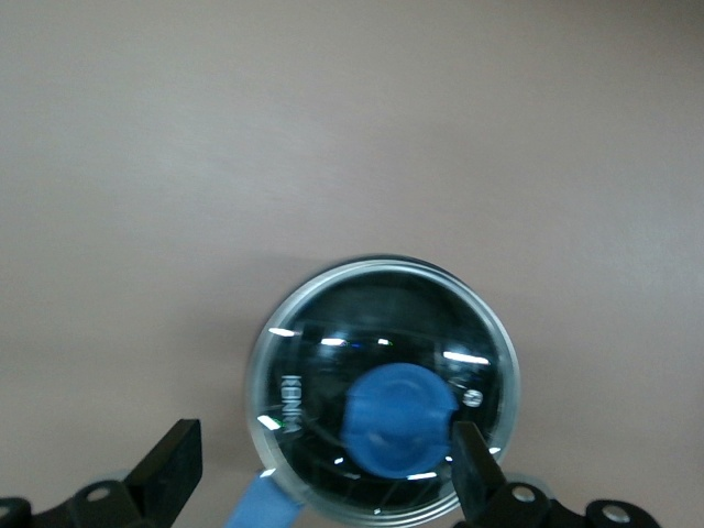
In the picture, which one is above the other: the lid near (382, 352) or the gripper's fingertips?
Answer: the lid near (382, 352)
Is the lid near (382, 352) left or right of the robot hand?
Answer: right
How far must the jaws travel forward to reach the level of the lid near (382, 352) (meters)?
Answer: 0.115 meters
